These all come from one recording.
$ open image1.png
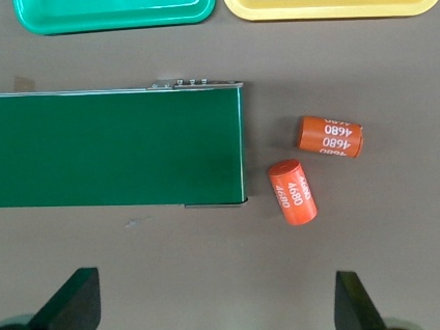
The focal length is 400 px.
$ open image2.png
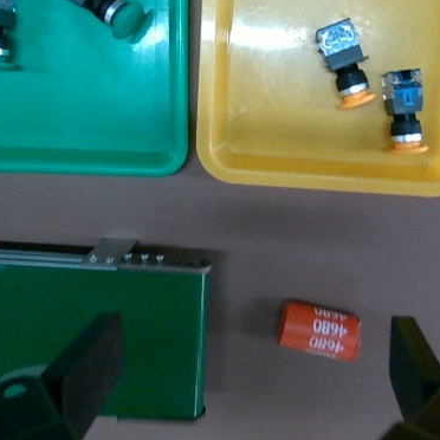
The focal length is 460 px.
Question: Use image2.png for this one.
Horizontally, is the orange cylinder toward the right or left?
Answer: right

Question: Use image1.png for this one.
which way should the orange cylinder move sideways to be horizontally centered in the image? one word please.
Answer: left

